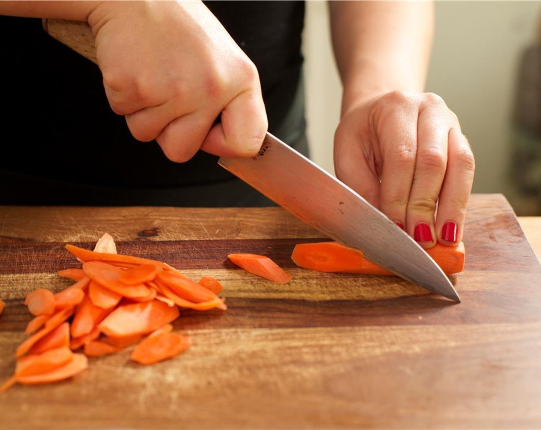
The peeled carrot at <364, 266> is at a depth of 21.3 in.
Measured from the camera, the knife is 21.2 in away.
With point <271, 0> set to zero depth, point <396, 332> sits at -7.0 in.
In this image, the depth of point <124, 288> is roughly 19.7 in.
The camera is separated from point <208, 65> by 19.8 in.
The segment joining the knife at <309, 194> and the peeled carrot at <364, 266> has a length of 2.0 in.
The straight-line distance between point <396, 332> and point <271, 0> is 11.0 in.
